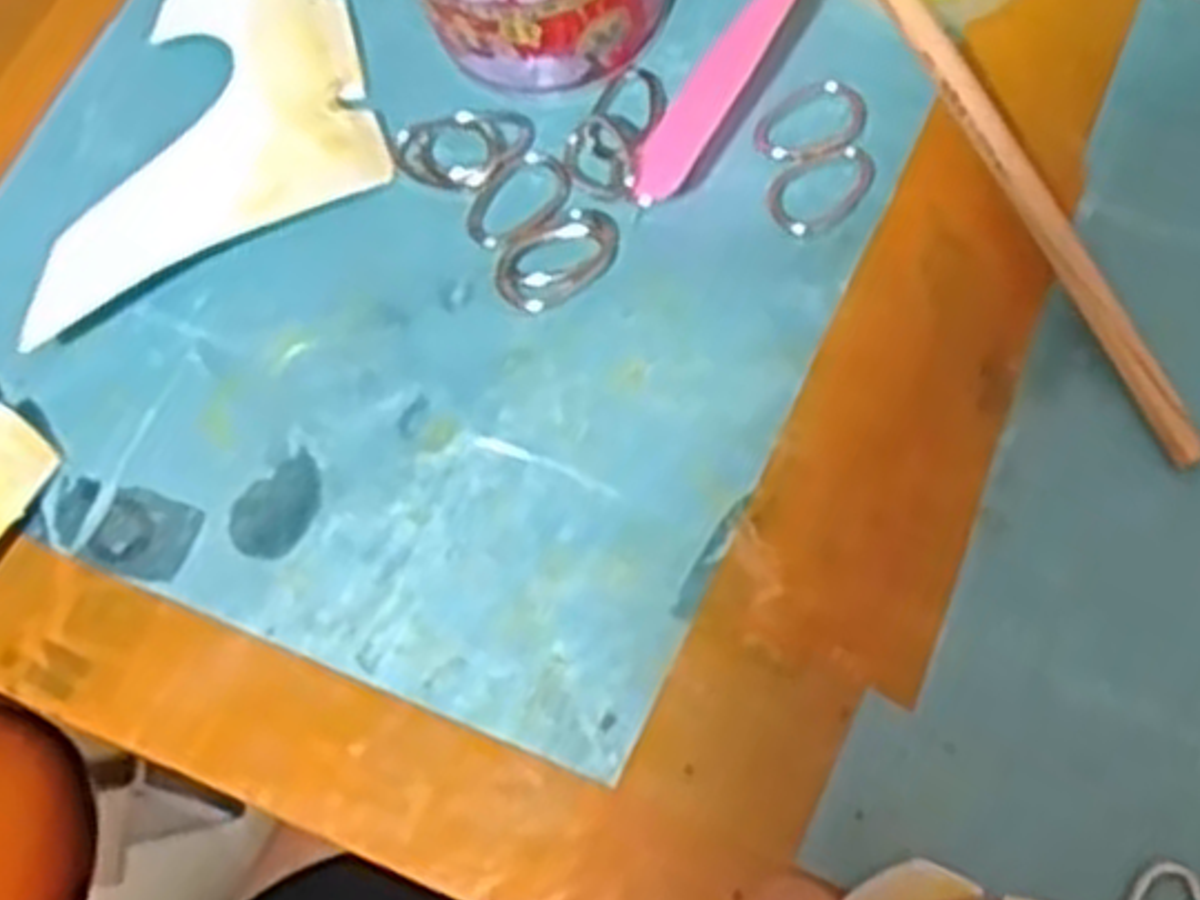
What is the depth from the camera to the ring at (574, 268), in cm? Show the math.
Edge pixels: (498, 294), (617, 226)
Real size across the line of sight ~ 3.5 cm
Size in the image = sqrt((617 - 498)**2 + (294 - 226)**2) = 137 px
Focal length ~ 1540 px
Distance from the camera = focal length * real size / size in the image = 1540 * 3.5 / 137 = 39.3 cm
